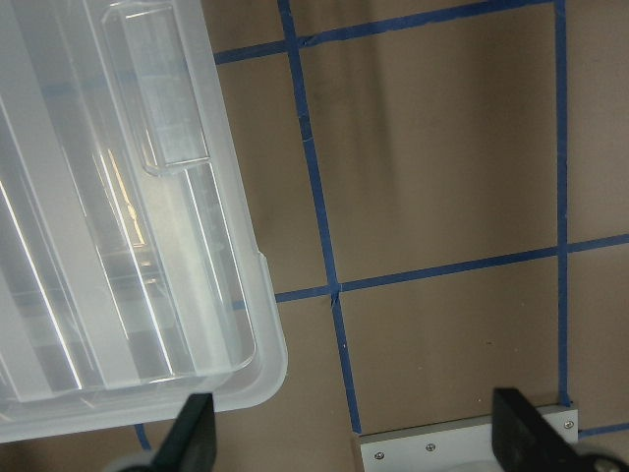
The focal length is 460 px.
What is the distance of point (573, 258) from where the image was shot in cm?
47.4

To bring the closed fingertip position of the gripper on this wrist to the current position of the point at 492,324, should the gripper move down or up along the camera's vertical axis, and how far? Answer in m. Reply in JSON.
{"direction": "down", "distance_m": 0.038}

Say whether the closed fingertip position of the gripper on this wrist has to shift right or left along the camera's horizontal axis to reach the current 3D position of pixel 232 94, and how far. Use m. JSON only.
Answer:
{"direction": "left", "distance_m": 0.088}

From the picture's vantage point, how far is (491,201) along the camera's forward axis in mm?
454

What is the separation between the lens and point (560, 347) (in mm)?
508

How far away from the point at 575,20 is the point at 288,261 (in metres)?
0.34

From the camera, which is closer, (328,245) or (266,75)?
(266,75)

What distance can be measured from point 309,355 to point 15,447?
1.209 feet

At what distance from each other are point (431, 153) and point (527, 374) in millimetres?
280

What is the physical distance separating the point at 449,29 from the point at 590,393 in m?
0.44

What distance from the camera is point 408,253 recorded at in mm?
468

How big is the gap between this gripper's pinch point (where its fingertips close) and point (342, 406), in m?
0.39

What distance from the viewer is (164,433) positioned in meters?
0.53

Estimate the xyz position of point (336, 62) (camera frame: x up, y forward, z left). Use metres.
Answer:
(0.155, 0.409, -0.018)

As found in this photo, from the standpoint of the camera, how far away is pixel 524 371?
51.6cm

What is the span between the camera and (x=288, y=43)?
40.4cm

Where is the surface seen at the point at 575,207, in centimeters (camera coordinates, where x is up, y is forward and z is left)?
(2.8, 45.8, -26.0)

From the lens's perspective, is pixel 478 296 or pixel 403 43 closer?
pixel 403 43

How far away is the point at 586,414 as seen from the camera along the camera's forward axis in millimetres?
538

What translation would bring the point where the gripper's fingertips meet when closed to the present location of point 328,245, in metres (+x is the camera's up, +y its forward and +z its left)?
(0.048, 0.303, -0.001)

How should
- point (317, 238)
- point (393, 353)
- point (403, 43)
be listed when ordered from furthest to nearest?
point (393, 353) → point (317, 238) → point (403, 43)

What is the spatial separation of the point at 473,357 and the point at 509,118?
0.848 feet

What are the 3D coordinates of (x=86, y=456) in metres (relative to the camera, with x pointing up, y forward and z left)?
(-0.263, 0.541, 0.273)

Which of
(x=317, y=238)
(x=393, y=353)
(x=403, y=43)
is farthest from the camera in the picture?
(x=393, y=353)

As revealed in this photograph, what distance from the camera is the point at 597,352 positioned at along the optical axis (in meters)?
0.51

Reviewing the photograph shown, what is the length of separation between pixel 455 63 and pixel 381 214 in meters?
0.15

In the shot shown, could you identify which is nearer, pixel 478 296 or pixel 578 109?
pixel 578 109
